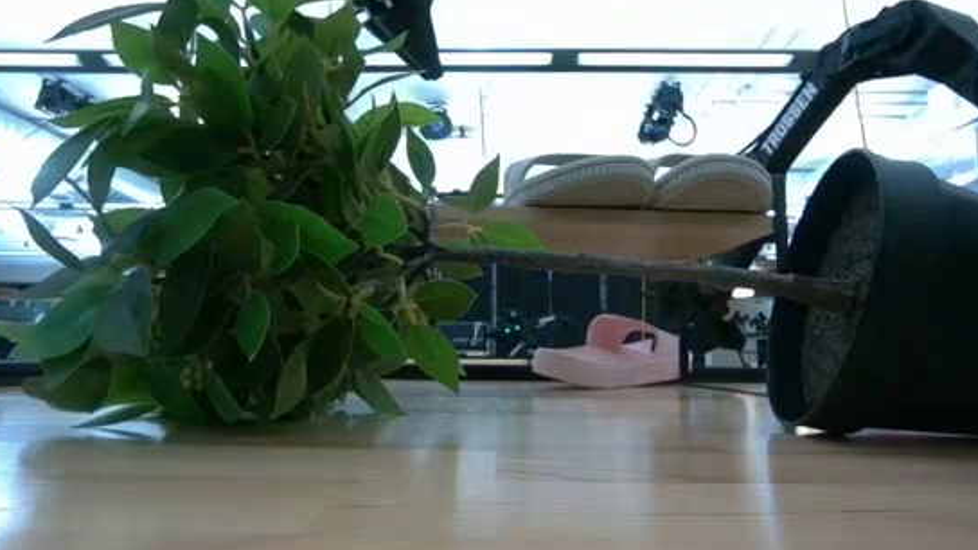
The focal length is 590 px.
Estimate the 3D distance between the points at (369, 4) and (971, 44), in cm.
52.7
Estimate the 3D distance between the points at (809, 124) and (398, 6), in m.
0.487
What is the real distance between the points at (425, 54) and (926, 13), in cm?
45.2
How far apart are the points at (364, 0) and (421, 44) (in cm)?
7.8
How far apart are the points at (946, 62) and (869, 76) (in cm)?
11.6
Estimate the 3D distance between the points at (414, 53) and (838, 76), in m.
0.455
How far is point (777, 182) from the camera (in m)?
0.733
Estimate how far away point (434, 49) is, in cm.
51.6
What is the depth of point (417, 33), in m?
0.504
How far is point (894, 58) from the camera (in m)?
0.553
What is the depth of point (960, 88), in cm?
51.2
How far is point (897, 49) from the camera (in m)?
0.550
